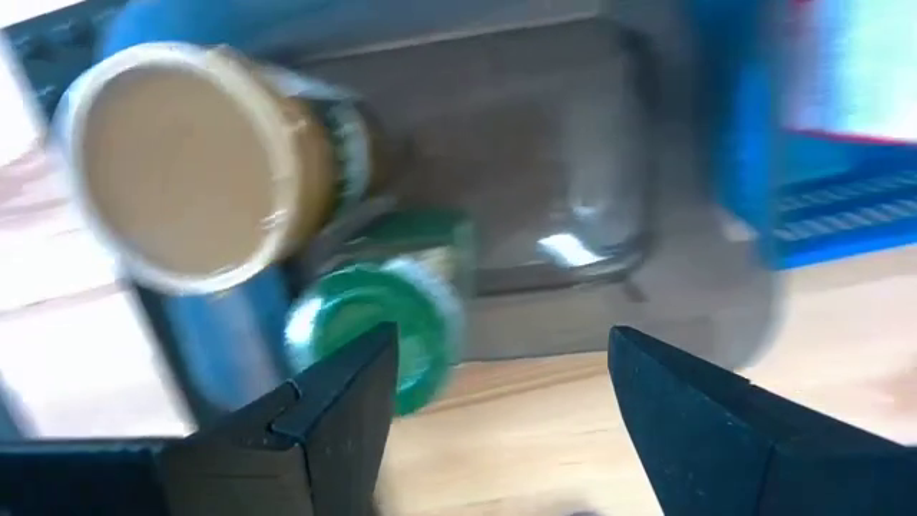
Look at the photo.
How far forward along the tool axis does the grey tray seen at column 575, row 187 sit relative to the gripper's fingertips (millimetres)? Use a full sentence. Moving straight along its axis, the tool tip reaches the level of the grey tray seen at column 575, row 187 after 123 mm.
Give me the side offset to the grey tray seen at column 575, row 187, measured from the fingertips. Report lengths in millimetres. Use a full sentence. Measured left/right from the fingertips, the grey tray seen at column 575, row 187 sits 43 mm to the right.
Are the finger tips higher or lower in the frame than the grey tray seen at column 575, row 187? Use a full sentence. In the frame, the finger tips appear lower than the grey tray seen at column 575, row 187.
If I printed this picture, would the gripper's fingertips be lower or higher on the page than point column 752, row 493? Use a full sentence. In the picture, the gripper's fingertips appear higher than point column 752, row 493.
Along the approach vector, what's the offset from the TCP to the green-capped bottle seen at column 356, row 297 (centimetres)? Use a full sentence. In the gripper's forward direction, the gap from the tips to the green-capped bottle seen at column 356, row 297 measures 1.4 cm.
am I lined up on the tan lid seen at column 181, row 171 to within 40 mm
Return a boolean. False
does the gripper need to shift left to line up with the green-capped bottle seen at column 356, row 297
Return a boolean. True
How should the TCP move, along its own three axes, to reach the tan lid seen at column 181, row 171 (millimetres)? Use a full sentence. In the end effector's frame, the offset from the fingertips to the tan lid seen at column 181, row 171 is 78 mm to the left, 38 mm up and 16 mm forward.
